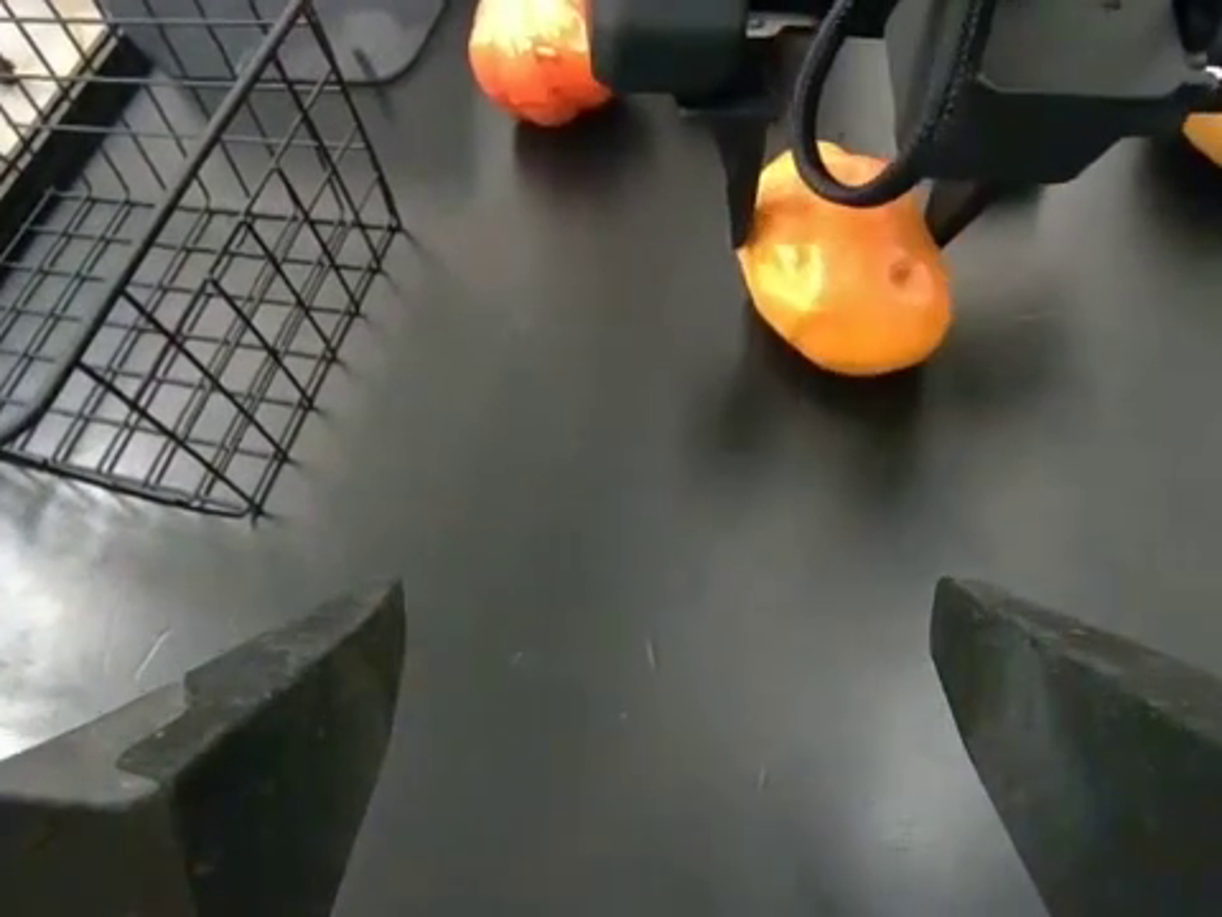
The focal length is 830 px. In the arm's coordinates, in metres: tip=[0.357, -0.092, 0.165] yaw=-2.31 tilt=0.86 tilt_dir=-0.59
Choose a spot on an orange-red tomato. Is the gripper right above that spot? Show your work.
Orange-red tomato: pixel (530, 42)
Going straight down, the gripper lands at: (725, 785)
Error right in the picture ~ -0.060 m
Error up in the picture ~ 0.301 m
Picture right, in the arm's axes = (cos(yaw), sin(yaw)) = (cos(-2.31), sin(-2.31)) = (-0.674, -0.739)
Picture up, in the arm's axes = (-sin(yaw), cos(yaw)) = (0.739, -0.674)
Move = error right * picture right + error up * picture up = -0.060 * (-0.674, -0.739) + 0.301 * (0.739, -0.674) = (0.263, -0.159) m
Goal = tip + move = (0.357, -0.092) + (0.263, -0.159) = (0.620, -0.251) m
Distance to move = sqrt(0.263**2 + (-0.159)**2) = 0.307 m
Lined up (within 0.02 m)? 0.307 >= 0.02, so no
